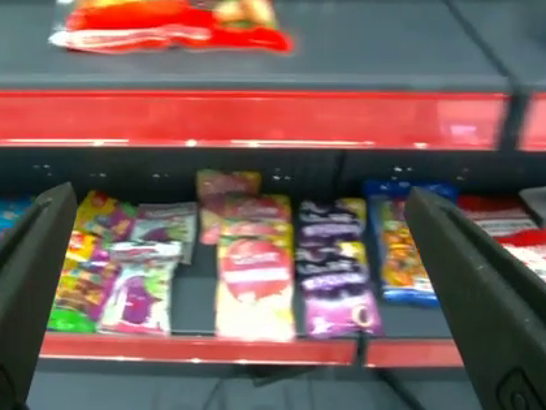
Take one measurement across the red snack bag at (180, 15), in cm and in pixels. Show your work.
Actual size ≈ 16.7 cm
Endpoints: (65, 15), (274, 15)
Size in pixels = 274 - 65 = 209 px
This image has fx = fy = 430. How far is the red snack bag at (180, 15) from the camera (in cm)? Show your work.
Depth = focal length × actual size / size in pixels = 430 × 16.7 / 209 = 34.4 cm
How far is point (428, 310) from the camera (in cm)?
64.2
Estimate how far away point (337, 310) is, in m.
0.634
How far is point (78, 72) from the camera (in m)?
0.319
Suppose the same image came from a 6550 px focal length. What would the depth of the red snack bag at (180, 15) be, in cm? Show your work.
Depth = focal length × actual size / size in pixels = 6550 × 16.7 / 209 = 523.4 cm
